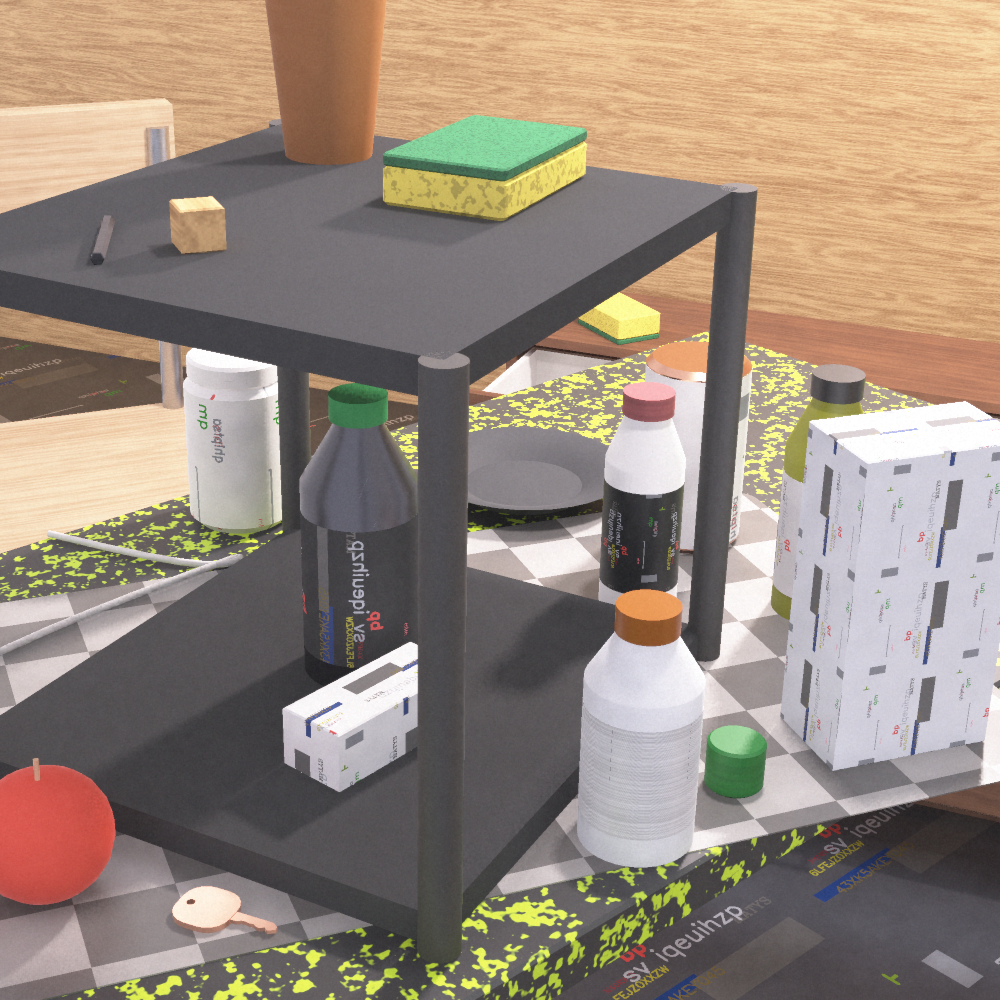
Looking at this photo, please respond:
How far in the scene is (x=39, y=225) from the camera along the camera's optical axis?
805 millimetres

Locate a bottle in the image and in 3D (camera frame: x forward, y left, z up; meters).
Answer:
[641,737], at (0.790, -0.063, -0.106)

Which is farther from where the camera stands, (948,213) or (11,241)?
(948,213)

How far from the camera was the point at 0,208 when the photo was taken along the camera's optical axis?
2.09m

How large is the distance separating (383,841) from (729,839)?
0.17 metres

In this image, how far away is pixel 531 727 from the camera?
89.7cm

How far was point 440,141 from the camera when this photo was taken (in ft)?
2.83

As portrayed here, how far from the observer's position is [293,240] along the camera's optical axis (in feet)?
2.60

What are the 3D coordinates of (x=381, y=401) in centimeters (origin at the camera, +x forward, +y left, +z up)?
(88.2, 5.9, 4.9)

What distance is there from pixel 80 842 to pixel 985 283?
2.56 m

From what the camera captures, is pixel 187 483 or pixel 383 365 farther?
pixel 187 483

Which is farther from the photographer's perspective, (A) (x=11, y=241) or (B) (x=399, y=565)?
(B) (x=399, y=565)

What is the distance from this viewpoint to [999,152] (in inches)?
116.55

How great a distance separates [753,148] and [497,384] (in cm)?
114.2

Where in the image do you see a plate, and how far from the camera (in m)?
[533,470], 1.229 m

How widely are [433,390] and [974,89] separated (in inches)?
98.93

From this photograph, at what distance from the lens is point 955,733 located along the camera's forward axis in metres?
0.92

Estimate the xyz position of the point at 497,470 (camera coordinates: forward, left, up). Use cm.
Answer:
(122.8, 0.2, 2.0)

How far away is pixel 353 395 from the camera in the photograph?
2.909 ft
